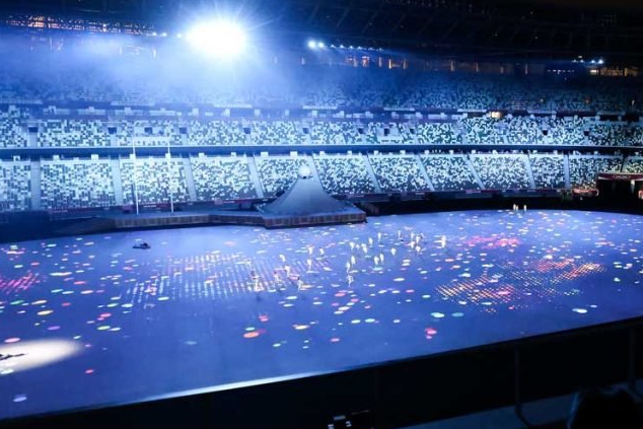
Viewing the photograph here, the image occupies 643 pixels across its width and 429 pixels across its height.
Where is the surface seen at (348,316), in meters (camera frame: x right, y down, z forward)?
(0.80, 2.97, 16.41)

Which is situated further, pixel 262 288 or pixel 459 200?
pixel 459 200

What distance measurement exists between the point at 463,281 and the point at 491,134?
3792cm

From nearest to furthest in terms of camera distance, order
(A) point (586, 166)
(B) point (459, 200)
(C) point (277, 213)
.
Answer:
(C) point (277, 213) → (B) point (459, 200) → (A) point (586, 166)

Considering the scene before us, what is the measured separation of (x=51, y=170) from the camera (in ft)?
136

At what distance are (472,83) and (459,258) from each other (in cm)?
4087

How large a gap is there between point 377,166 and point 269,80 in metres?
14.3

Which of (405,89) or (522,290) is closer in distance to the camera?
(522,290)

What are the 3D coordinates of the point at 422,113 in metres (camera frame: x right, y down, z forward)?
(10.10, -10.08, 56.00)

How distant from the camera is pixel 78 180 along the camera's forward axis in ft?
135

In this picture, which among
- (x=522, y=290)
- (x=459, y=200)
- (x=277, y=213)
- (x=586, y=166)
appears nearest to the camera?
(x=522, y=290)

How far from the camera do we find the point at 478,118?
5657cm

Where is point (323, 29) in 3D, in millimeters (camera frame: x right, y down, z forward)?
(213, -15790, 48953)

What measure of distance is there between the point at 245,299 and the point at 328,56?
4535 cm

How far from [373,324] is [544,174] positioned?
41.0 meters

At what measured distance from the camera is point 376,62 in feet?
204

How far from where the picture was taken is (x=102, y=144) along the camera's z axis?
44.7 m

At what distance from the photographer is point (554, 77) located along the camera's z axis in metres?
63.0

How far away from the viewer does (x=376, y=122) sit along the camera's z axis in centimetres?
5434

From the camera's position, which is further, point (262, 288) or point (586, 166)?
point (586, 166)

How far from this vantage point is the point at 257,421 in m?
9.39

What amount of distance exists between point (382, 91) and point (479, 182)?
14680 millimetres

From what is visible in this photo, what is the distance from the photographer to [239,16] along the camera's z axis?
4609cm
